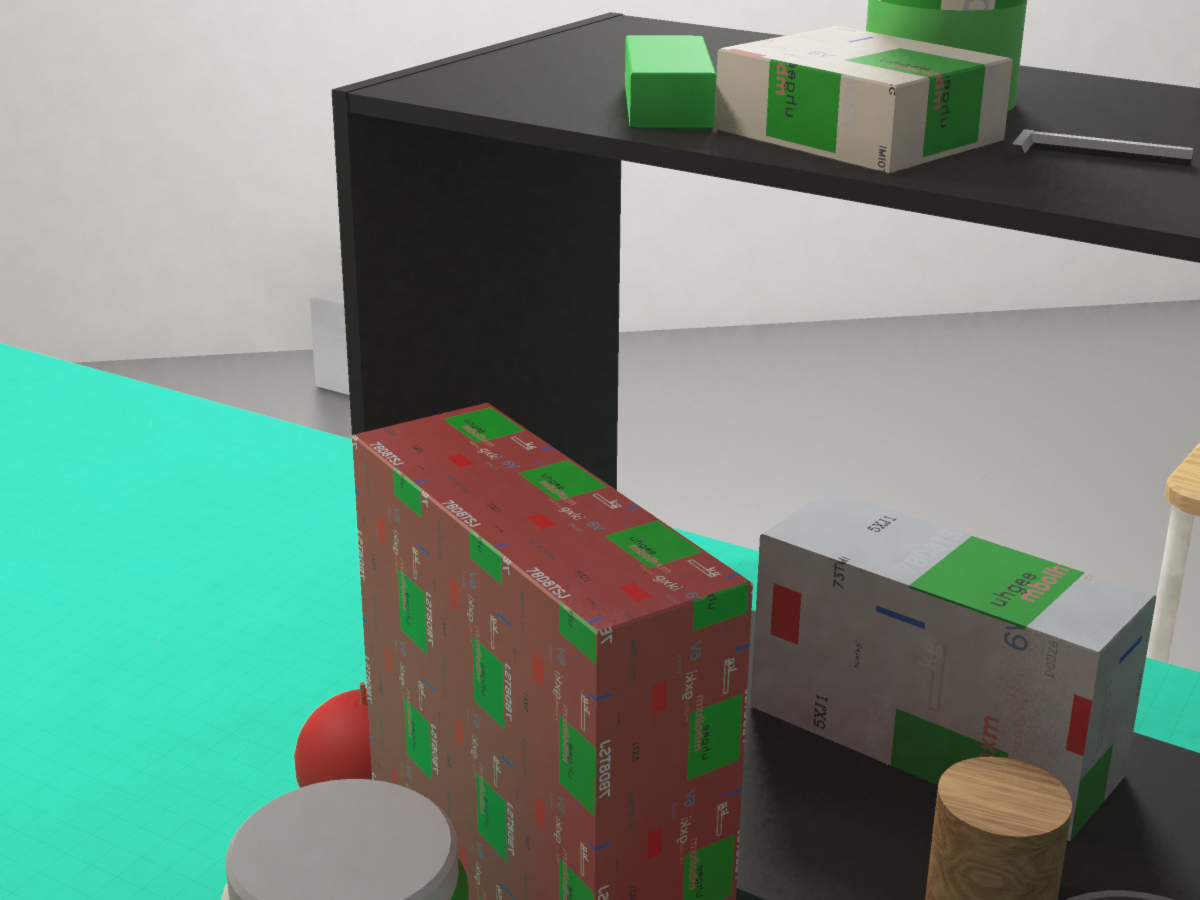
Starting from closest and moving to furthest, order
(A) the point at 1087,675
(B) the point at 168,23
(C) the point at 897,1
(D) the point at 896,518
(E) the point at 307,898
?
(E) the point at 307,898, (C) the point at 897,1, (A) the point at 1087,675, (D) the point at 896,518, (B) the point at 168,23

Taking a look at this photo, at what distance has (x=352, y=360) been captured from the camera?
2.326 feet

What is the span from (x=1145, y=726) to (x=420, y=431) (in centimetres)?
41.6

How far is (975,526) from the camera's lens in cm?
294.4

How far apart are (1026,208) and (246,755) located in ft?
1.51

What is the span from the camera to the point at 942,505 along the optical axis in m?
3.02

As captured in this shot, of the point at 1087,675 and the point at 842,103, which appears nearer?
the point at 842,103

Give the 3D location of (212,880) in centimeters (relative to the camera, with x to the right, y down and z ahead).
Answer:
(-16.5, 18.3, 70.8)

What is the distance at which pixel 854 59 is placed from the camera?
0.58 meters

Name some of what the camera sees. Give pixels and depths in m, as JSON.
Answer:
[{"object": "box", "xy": [863, 97], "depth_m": 0.554}]

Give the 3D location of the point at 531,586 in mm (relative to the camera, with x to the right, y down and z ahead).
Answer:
(-21, 42, 518)

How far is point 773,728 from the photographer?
31.54 inches

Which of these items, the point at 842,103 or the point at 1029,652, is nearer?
the point at 842,103

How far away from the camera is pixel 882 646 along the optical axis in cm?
75.3

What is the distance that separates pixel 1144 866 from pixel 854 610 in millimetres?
163

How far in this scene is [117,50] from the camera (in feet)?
11.00

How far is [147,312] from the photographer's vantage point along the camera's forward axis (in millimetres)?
3588

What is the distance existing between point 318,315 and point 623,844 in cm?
296.8
